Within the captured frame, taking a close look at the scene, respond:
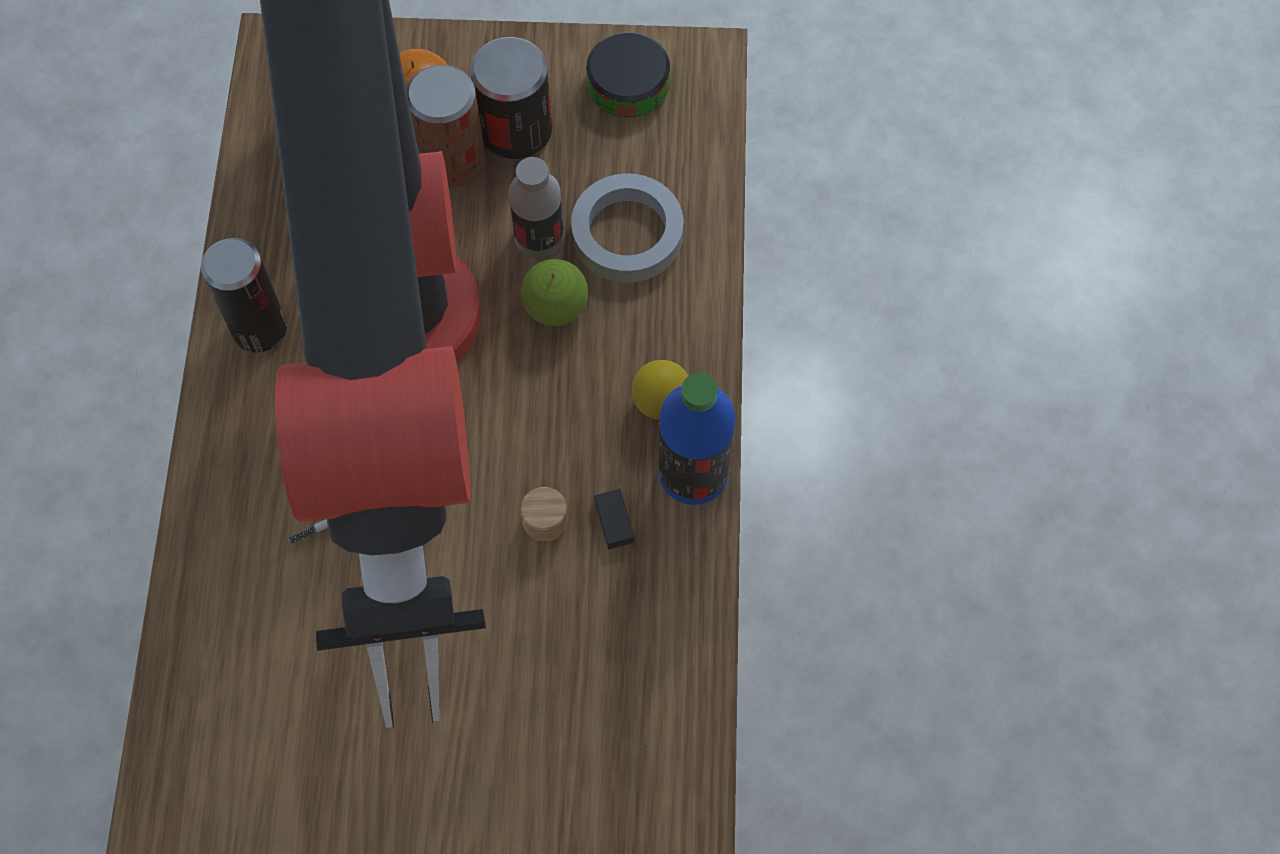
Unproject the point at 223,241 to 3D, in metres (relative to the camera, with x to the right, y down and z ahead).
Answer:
(-0.373, -0.166, 1.530)

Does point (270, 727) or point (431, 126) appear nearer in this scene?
point (270, 727)

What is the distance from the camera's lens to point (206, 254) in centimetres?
152.5

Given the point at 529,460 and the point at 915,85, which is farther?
the point at 915,85

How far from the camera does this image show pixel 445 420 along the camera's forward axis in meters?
1.09

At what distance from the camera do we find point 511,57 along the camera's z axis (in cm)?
163.9

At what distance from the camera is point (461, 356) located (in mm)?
1624

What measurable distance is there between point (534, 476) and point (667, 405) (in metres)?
0.18

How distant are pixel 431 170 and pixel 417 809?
0.54 m

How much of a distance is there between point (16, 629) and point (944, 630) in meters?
1.23

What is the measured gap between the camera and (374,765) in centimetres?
147.5

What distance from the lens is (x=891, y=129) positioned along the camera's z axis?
2.59 m

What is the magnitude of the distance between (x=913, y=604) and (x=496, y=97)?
99.5 centimetres

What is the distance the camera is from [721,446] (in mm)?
1465

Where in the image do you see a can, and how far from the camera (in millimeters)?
[628, 74], 1722 millimeters

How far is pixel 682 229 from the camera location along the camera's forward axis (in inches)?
65.43

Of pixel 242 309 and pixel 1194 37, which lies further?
pixel 1194 37

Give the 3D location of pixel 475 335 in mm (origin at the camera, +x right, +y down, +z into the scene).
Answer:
(-157, -87, 1632)
